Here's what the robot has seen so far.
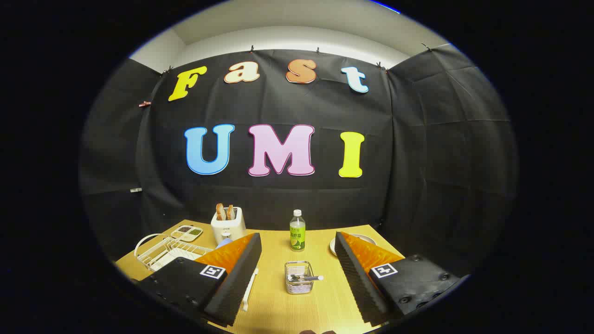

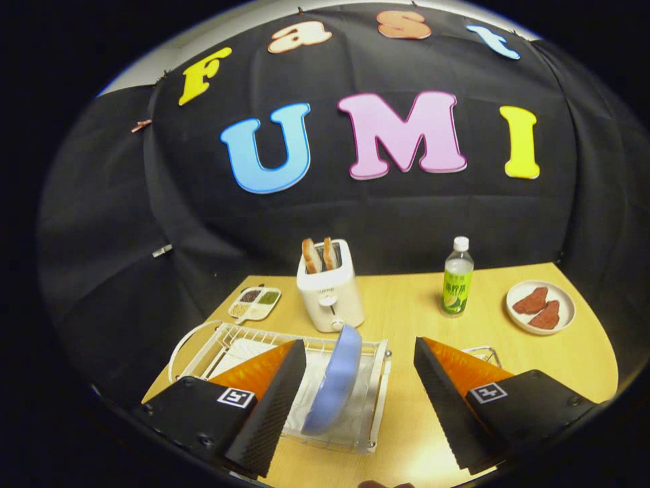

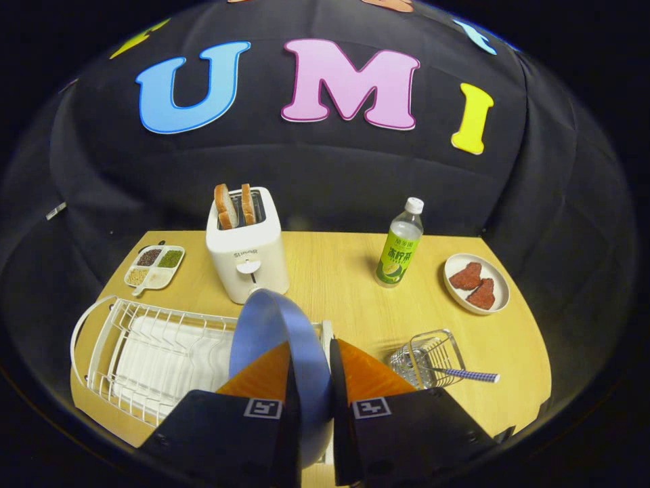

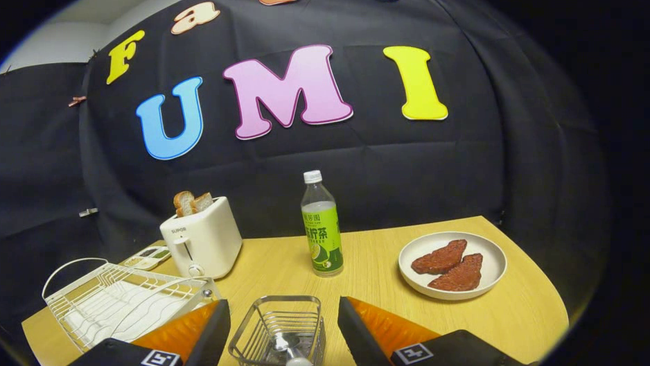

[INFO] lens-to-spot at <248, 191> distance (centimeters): 64.9
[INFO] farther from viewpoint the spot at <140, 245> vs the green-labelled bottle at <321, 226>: spot at <140, 245>
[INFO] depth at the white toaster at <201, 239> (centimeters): 37.3
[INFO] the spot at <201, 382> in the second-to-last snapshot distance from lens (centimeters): 23.7
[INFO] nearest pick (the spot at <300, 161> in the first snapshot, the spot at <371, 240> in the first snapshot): spot at <371, 240> in the first snapshot
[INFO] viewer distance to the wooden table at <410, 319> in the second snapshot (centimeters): 45.5
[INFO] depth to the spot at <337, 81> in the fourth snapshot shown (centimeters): 58.3
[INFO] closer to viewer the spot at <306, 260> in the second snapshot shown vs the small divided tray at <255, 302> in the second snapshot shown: spot at <306, 260> in the second snapshot shown
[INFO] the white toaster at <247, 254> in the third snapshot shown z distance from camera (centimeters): 30.7
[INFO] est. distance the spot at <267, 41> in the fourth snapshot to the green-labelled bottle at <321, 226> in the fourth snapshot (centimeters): 65.1
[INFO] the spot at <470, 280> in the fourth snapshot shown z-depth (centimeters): 25.8
